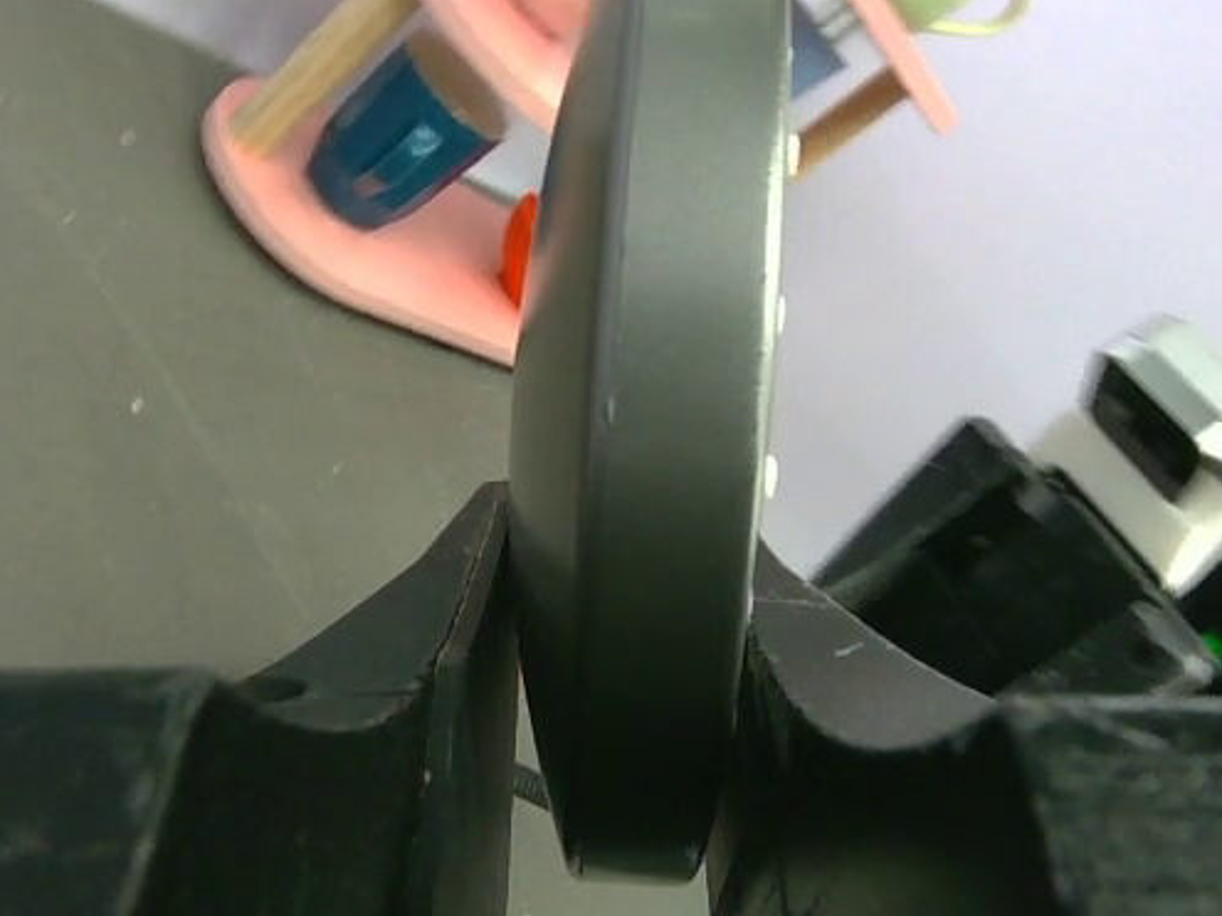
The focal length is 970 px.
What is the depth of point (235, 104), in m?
0.582
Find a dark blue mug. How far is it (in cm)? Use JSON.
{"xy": [406, 134], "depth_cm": 54.8}
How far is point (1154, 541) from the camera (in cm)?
28.7
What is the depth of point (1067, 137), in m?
0.838
